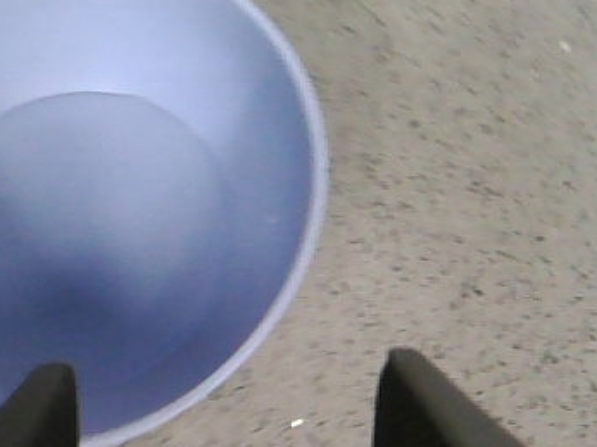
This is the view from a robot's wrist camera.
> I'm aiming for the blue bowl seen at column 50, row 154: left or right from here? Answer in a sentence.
I'd say left.
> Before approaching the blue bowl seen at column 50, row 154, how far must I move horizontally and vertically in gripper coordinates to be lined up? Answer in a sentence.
It's 6.2 cm to the left and 2.3 cm down in the gripper's frame.
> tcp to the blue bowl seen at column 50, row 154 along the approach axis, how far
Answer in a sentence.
The blue bowl seen at column 50, row 154 is 18.7 cm ahead.
